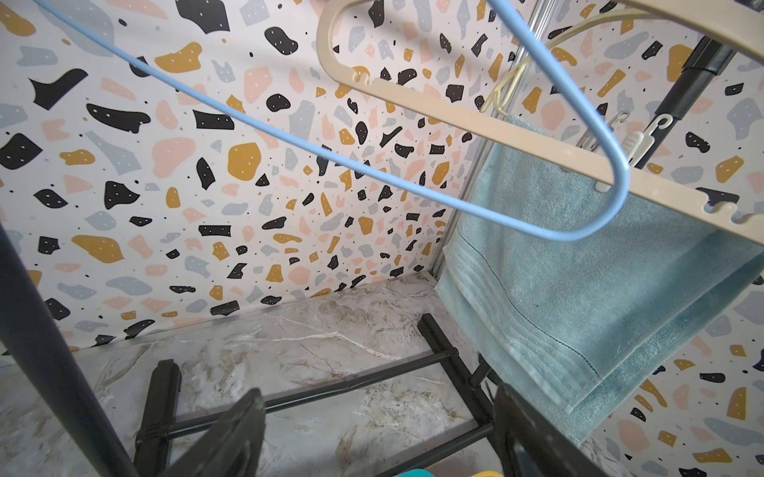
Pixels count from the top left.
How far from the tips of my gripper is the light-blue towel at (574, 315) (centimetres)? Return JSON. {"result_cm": 32.5}
